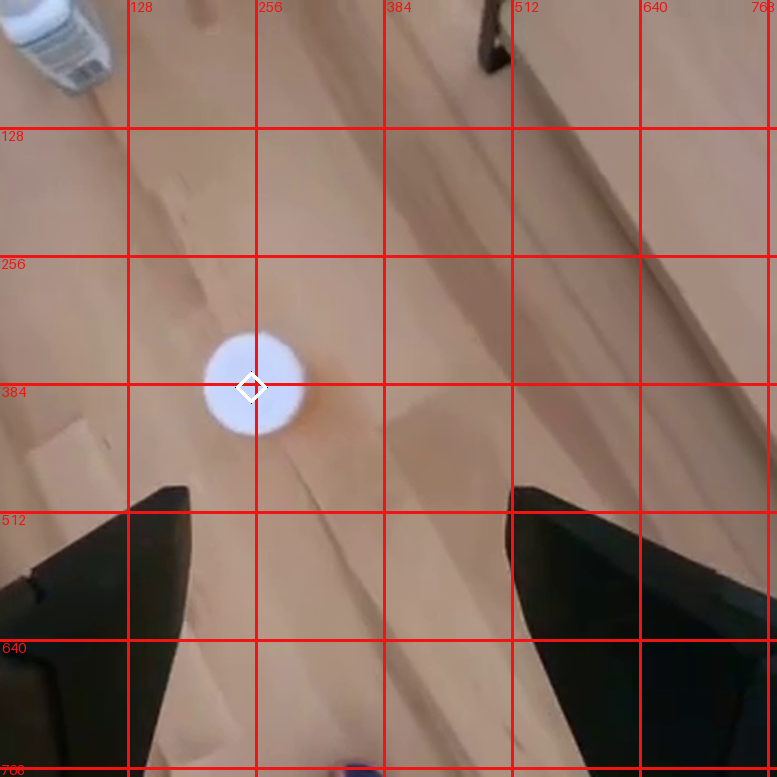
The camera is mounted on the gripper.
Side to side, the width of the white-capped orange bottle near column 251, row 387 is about 4.5cm.
